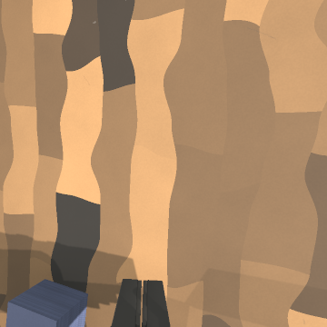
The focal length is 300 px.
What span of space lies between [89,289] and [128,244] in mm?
36

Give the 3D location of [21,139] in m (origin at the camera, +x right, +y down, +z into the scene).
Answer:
(-0.084, -0.014, 0.169)

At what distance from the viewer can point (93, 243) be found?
159mm

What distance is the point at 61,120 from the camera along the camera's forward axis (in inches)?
6.36

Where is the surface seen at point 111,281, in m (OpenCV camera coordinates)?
(-0.028, 0.063, 0.157)

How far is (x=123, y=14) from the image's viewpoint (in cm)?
15.0

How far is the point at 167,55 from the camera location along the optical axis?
14.4 cm

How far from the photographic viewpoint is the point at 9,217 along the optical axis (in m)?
0.174

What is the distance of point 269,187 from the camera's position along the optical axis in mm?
135

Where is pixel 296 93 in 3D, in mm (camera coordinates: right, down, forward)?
(54, -29, 131)

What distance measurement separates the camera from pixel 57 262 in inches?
6.51

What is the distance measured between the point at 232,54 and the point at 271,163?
0.165 ft

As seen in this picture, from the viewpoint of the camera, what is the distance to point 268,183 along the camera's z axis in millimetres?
135

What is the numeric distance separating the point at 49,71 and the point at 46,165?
53mm

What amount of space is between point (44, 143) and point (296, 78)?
129mm

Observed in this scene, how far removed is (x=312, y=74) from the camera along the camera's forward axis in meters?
0.129
